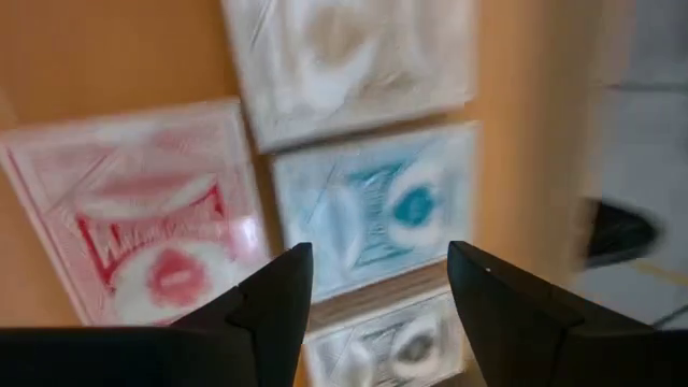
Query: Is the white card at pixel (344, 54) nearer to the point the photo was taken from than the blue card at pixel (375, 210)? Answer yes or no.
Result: Yes
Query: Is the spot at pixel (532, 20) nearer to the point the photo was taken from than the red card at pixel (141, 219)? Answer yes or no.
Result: No
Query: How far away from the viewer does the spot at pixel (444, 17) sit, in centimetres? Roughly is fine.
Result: Roughly 13 cm.
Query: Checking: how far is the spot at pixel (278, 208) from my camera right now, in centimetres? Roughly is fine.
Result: Its depth is about 13 cm.
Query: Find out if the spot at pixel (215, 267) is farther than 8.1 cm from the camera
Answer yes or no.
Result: Yes
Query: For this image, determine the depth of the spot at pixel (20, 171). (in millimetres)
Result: 94 mm or so.
